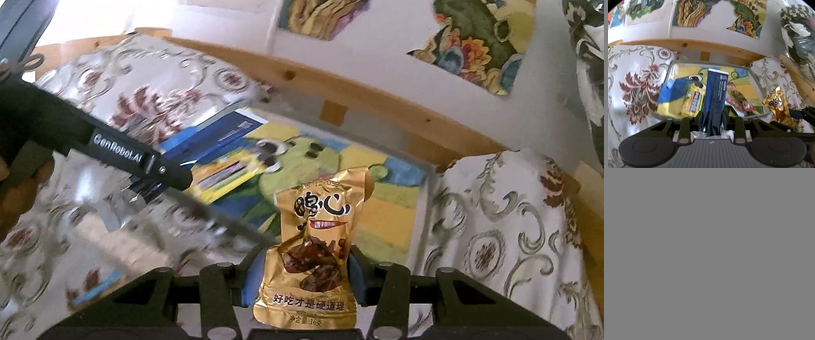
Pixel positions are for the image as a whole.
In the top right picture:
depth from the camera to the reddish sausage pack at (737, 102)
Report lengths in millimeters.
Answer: 289
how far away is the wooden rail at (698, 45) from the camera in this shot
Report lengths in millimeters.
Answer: 419
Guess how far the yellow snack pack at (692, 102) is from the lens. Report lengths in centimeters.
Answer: 26.3
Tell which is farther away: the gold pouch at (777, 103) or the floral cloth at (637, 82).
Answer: floral cloth
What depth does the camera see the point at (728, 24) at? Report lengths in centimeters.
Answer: 43.6
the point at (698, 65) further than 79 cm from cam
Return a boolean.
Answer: false
